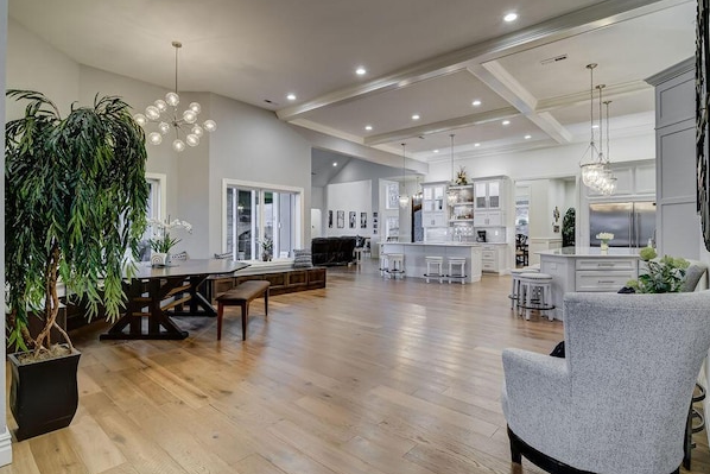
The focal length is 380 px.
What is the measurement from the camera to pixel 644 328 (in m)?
1.35

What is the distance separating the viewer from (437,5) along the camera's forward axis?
12.9 feet

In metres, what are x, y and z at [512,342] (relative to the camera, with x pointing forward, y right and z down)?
(4.07, 1.68, 1.13)

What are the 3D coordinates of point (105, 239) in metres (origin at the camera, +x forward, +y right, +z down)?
(2.21, -1.47, 0.01)

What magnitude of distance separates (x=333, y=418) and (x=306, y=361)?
1.09 metres

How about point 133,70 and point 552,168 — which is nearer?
point 133,70

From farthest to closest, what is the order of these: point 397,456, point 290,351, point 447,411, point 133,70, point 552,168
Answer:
1. point 552,168
2. point 133,70
3. point 290,351
4. point 447,411
5. point 397,456

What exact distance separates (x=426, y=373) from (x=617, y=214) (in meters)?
7.94

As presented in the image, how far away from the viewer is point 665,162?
11.3 ft

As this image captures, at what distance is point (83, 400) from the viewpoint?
2644 millimetres

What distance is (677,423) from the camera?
147 centimetres

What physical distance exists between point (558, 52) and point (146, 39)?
5338 millimetres

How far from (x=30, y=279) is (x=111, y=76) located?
496 centimetres

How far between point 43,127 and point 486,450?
305 centimetres

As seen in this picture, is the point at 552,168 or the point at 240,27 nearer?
the point at 240,27

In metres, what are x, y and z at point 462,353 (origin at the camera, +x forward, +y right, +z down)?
(3.70, 1.05, 1.13)

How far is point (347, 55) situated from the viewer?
5.12 m

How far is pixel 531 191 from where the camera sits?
1090 cm

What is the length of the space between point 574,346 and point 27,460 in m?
2.71

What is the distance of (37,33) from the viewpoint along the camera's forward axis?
4.51m

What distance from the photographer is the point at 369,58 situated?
17.1ft

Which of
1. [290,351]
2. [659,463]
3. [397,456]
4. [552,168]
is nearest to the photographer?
[659,463]

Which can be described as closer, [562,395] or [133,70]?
[562,395]
